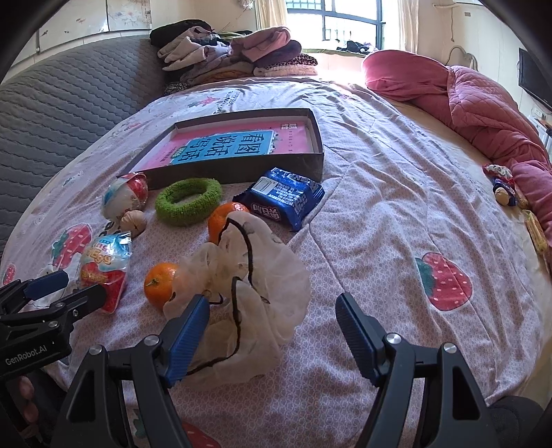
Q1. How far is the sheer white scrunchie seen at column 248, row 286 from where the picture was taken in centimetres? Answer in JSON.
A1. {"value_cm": 10.3}

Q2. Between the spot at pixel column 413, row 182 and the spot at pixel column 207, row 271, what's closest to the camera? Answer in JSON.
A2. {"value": "spot at pixel column 207, row 271"}

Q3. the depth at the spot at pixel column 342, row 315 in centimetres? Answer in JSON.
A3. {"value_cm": 10.1}

